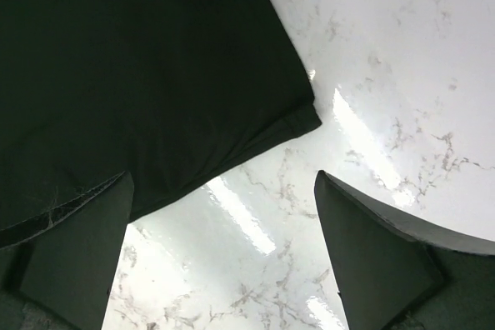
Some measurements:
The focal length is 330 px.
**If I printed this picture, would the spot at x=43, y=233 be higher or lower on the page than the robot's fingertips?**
lower

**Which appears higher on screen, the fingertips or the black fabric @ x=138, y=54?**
the black fabric @ x=138, y=54

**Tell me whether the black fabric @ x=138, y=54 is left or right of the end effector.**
left

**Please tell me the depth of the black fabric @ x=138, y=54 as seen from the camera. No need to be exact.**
around 20 centimetres

